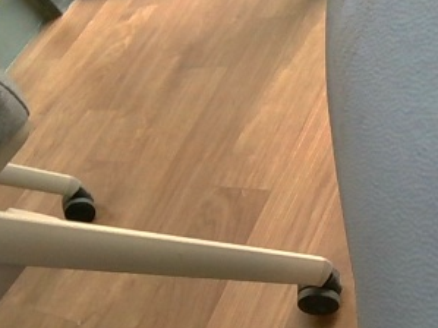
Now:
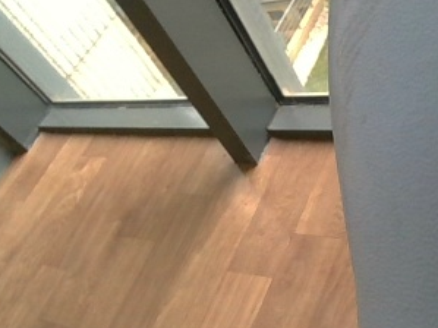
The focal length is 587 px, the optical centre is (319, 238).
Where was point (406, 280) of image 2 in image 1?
moved
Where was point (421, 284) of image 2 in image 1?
moved
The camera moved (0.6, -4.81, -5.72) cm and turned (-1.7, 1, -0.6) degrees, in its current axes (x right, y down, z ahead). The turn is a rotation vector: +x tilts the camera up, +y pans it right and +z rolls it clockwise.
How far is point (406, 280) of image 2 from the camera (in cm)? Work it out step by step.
In image 1: it moved, so can't triangulate
Depth by eye ≈ 7.4 cm
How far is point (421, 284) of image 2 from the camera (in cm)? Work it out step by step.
In image 1: it moved, so can't triangulate
Depth by eye ≈ 7.2 cm
